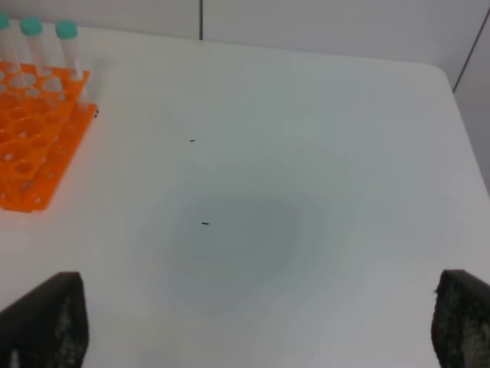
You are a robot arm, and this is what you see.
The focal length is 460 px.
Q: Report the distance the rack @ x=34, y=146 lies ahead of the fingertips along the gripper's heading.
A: 342 mm or so.
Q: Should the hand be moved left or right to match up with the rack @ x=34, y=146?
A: Easy: left.
